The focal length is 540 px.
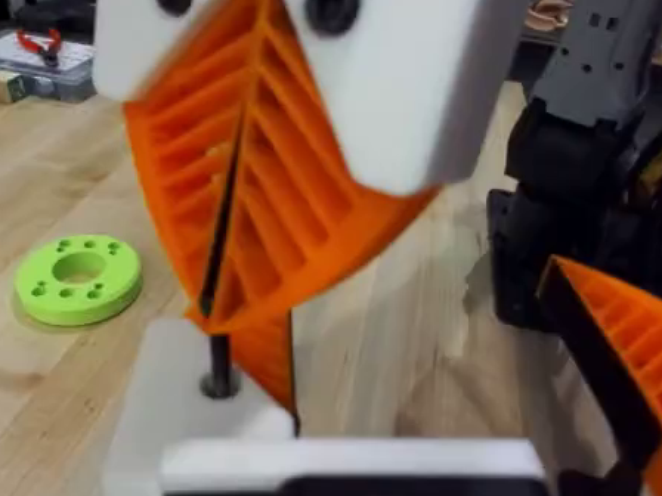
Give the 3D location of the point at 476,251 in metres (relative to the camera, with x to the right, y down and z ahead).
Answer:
(0.132, 0.003, 0.502)

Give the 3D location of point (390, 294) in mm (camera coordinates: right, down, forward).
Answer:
(48, 38, 439)

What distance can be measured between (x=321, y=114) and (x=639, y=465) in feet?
0.457

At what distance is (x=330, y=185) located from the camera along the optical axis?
0.123 meters

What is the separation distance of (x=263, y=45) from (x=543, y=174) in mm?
329

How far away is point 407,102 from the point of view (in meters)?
0.099

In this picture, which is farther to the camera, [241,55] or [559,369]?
[559,369]

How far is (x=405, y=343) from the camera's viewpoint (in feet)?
1.307

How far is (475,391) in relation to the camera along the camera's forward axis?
37.0cm

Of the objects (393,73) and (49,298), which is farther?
(49,298)

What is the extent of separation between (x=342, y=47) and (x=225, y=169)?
50mm

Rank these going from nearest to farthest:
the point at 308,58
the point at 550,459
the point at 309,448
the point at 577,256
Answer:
the point at 309,448 < the point at 308,58 < the point at 550,459 < the point at 577,256

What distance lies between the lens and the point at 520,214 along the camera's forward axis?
1.474ft

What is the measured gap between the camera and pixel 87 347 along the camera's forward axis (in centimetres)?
35.4

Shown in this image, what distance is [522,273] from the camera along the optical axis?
457 mm

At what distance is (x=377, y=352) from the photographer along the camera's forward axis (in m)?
0.386

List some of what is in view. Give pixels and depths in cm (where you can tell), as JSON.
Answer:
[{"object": "thin dark screw", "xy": [219, 257]}, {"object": "white holder", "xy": [179, 411], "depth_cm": 10.1}]

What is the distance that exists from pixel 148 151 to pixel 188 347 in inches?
2.19
